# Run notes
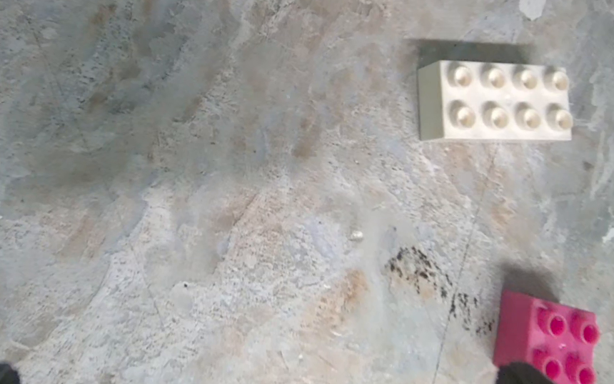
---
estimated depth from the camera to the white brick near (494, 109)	21 cm
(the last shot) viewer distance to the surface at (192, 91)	20 cm
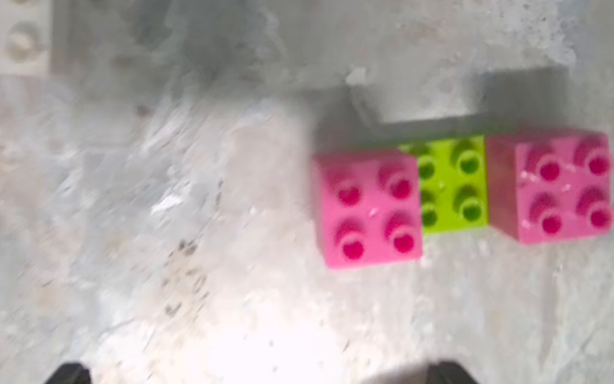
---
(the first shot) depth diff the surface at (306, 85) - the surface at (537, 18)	-4 cm
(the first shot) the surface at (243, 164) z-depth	20 cm
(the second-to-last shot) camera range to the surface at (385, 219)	22 cm
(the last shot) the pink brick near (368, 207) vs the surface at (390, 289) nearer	the pink brick near (368, 207)
